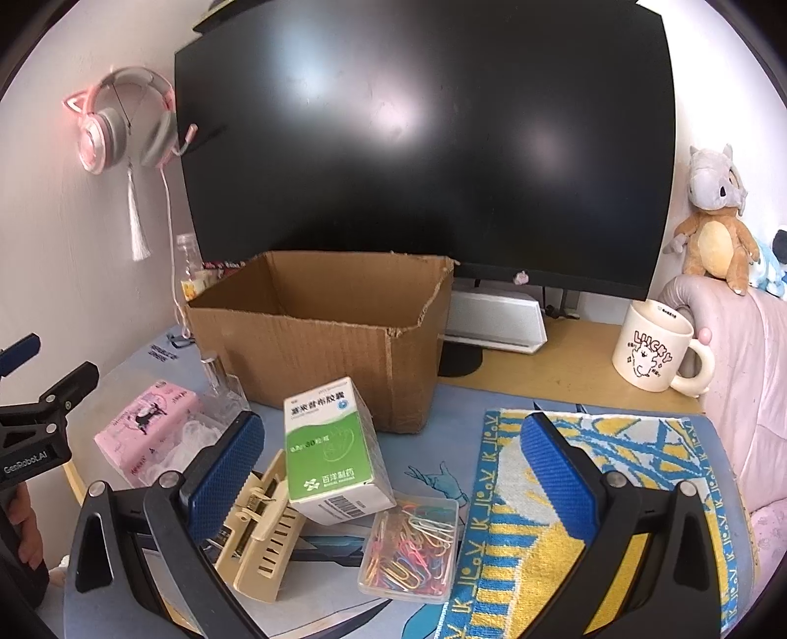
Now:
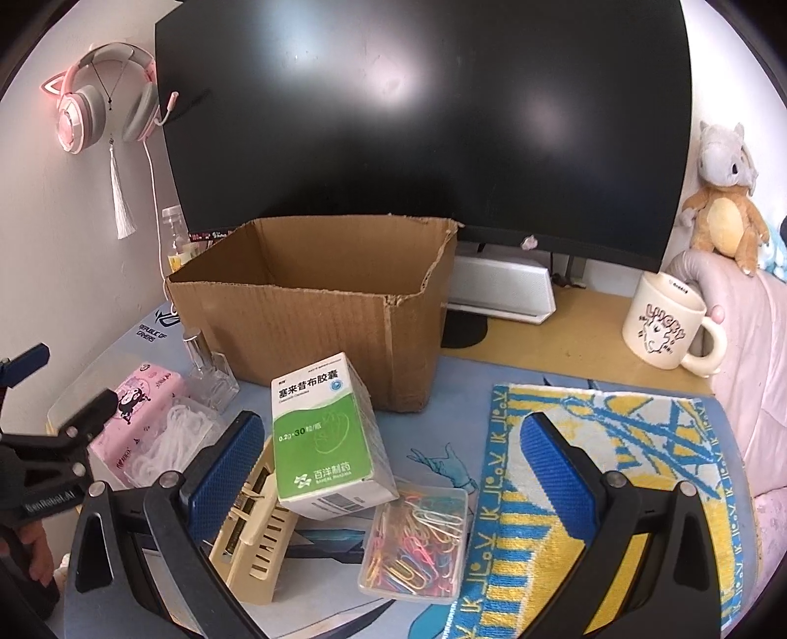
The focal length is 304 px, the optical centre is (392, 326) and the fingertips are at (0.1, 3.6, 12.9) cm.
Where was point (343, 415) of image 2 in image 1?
[348, 430]
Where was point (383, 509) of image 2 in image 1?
[382, 517]
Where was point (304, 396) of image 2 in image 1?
[314, 414]
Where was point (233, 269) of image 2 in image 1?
[246, 298]
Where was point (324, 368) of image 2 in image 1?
[332, 390]
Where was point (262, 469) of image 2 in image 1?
[273, 477]
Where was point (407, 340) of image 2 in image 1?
[405, 368]
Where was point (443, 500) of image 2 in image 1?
[437, 510]
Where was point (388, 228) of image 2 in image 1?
[391, 266]
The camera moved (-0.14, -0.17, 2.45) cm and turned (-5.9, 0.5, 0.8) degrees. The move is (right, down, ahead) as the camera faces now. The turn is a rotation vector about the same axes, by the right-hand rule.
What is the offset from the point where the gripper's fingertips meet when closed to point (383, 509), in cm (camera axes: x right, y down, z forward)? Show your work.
Match in image 1: (382, 517)
Lens distortion: too large to triangulate
Depth by eye ≈ 14.3 cm
Right of the camera ≈ -0.5 cm
Down from the camera ≈ 9.9 cm
Offset = (right, down, depth) - fingertips = (-0.5, 9.9, 14.3) - (0.1, 3.6, 12.9) = (-0.6, 6.3, 1.4) cm
Would the fingertips close on that exact spot? no
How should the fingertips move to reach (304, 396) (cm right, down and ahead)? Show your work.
Match in image 1: (314, 414)
Lens distortion: too large to triangulate
Depth by eye ≈ 14.9 cm
Right of the camera ≈ -4.5 cm
Down from the camera ≈ 3.6 cm
Offset = (right, down, depth) - fingertips = (-4.5, 3.6, 14.9) - (0.1, 3.6, 12.9) = (-4.6, 0.0, 2.0) cm
Would the fingertips close on that exact spot? no
